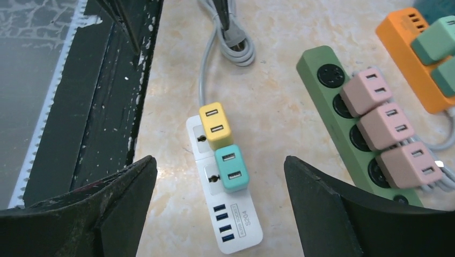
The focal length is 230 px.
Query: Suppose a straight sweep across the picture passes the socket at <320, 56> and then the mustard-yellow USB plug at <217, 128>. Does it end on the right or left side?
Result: Left
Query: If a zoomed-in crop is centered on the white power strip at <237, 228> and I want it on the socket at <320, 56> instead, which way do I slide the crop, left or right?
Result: Right
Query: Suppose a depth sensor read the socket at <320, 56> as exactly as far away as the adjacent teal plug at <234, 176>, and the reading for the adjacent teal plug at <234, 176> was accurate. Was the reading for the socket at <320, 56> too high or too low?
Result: Too low
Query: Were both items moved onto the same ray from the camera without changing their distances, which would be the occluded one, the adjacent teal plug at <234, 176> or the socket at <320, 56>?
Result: The socket
